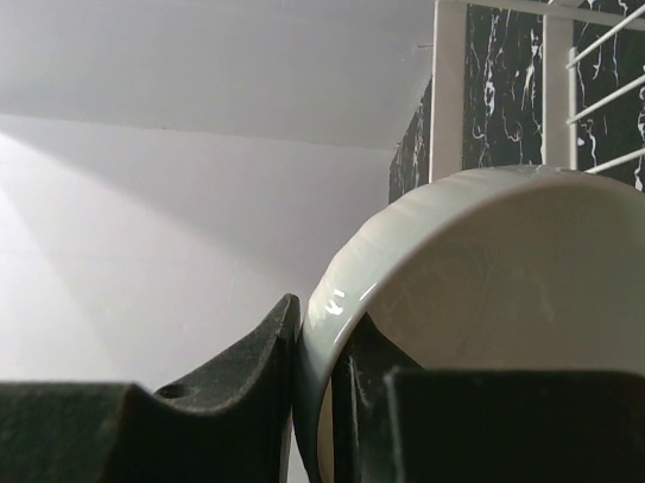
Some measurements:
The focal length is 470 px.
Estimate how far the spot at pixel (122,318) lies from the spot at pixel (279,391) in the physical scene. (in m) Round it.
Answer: 0.99 m
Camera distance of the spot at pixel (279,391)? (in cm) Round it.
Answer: 8 cm
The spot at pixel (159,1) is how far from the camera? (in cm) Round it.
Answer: 67 cm
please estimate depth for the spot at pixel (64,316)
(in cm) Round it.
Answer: 97 cm
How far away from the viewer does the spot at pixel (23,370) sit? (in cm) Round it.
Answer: 94 cm
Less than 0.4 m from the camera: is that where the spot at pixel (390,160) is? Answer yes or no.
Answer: no
